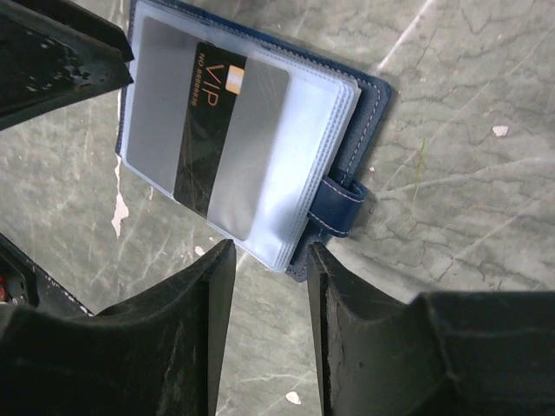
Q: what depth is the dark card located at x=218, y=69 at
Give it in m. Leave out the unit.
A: 0.158
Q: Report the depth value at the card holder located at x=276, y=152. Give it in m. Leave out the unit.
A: 0.153
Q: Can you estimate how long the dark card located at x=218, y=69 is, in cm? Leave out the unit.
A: 8.4
